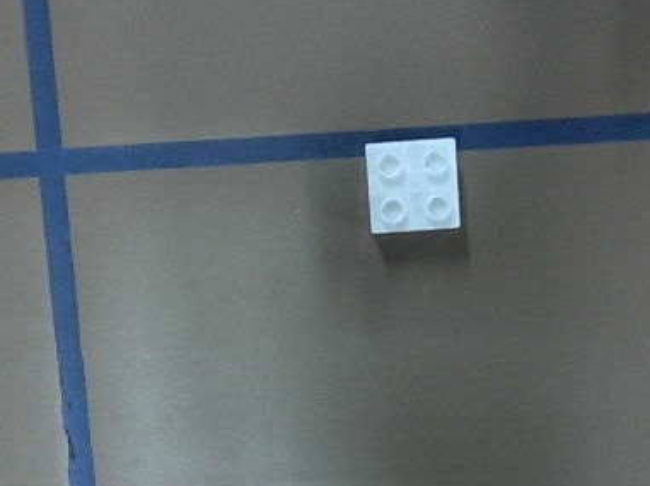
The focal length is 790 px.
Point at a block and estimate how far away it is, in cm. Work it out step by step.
Location: (413, 186)
Edges: (410, 140), (416, 229)
Size in pixels = sqrt((416 - 410)^2 + (229 - 140)^2) = 89 px
Real size ≈ 3.1 cm
Distance = focal length * real size / size in pixels = 790 * 3.1 / 89 = 27.5 cm
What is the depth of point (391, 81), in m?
0.294
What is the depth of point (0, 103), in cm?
29.7
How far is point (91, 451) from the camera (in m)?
0.314
